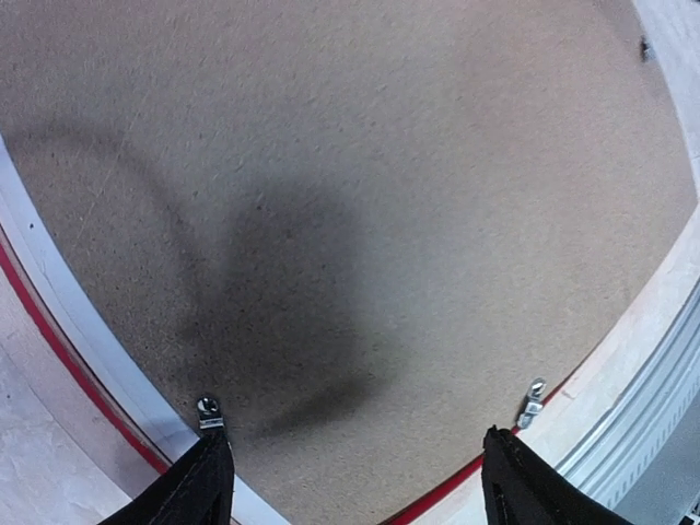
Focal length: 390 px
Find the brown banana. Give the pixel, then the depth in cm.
not in the image

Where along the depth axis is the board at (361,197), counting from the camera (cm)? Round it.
12

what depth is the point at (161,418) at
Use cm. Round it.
11

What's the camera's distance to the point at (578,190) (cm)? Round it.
15

